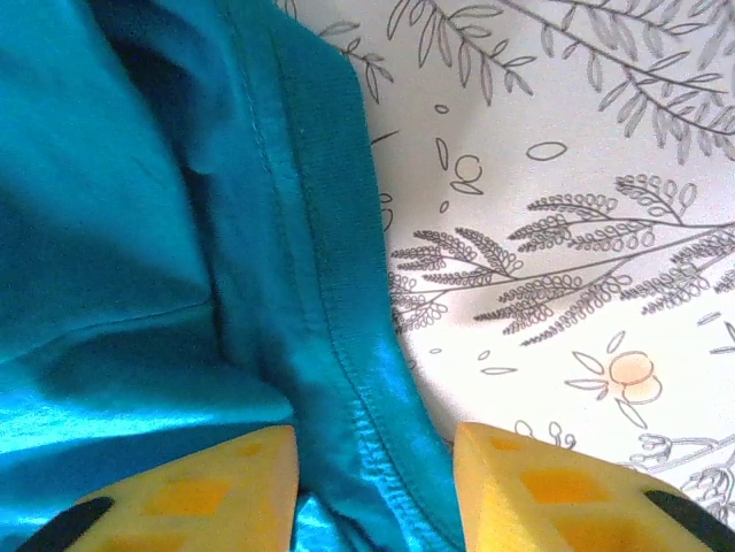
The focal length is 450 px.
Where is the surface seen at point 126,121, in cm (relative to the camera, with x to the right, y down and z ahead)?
(-4.8, -3.0, 8.8)

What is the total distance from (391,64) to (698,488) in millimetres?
143

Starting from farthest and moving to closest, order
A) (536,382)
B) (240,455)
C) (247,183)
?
1. (536,382)
2. (247,183)
3. (240,455)

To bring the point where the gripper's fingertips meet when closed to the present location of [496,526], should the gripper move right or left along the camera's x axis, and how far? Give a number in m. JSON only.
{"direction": "right", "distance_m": 0.018}

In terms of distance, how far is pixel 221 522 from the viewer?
58 mm

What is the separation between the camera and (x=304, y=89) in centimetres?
9.0

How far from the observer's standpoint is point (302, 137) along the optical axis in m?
0.093

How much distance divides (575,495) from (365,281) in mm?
60

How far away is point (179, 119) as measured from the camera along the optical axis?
0.310ft

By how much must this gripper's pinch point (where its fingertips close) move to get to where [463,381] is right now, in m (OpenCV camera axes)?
(0.024, -0.007, 0.027)

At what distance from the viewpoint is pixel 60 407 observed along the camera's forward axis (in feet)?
0.332

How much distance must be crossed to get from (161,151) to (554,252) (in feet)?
0.291

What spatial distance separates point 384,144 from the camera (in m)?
0.097

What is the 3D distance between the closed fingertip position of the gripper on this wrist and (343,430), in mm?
29

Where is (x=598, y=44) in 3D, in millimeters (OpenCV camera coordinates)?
(44, -45, 86)

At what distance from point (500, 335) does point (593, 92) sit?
5.9 cm

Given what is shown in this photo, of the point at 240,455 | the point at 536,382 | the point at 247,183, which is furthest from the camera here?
the point at 536,382

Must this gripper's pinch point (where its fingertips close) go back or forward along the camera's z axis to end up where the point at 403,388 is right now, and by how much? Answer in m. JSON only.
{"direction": "forward", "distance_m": 0.024}

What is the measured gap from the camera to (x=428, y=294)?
0.111 metres

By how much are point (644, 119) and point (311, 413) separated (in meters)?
0.103

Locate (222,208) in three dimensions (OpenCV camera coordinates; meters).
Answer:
(-0.034, -0.015, 0.102)

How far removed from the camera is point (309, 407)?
118 mm

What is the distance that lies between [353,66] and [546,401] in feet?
0.317

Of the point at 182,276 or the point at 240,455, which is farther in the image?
the point at 182,276

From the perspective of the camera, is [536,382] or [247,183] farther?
[536,382]

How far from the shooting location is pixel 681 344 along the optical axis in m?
0.110

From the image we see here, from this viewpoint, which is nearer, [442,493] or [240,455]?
[240,455]
